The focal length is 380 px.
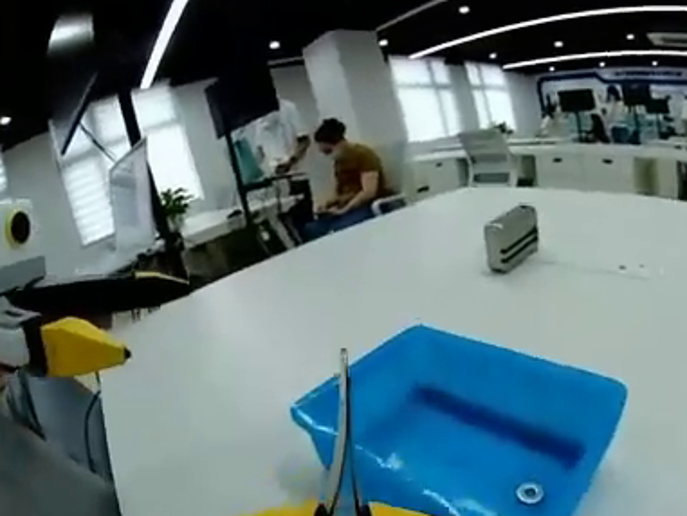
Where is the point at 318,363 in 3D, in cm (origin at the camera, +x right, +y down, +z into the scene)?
(-2.5, 10.3, 36.1)

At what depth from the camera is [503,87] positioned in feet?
19.341

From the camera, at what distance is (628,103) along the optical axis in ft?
11.641

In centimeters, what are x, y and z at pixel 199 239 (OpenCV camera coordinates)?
(-81.8, -12.5, 206.9)

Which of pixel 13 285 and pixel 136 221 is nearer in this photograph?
pixel 13 285

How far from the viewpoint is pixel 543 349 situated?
293mm

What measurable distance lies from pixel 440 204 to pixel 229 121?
54.03 inches

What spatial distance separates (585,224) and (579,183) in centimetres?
196.7

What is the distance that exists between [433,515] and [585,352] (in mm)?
216

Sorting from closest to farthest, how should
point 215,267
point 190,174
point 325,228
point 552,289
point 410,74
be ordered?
point 552,289 < point 325,228 < point 215,267 < point 190,174 < point 410,74

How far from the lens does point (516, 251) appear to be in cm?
47.5

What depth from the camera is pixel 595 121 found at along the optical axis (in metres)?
3.975

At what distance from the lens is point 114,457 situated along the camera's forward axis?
0.269 metres

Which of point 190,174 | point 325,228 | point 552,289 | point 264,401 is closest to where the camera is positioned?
point 264,401

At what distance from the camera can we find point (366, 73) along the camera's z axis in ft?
11.922

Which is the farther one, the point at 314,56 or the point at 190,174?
the point at 190,174

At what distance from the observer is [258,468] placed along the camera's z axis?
0.770ft

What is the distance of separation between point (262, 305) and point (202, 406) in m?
0.245

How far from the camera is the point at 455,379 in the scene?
0.251 meters

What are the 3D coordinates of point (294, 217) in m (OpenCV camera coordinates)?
(-0.313, -0.266, 2.452)

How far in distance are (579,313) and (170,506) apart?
15.92 inches

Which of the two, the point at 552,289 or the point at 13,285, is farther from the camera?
the point at 552,289

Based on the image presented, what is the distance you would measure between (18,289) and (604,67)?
689.1 cm
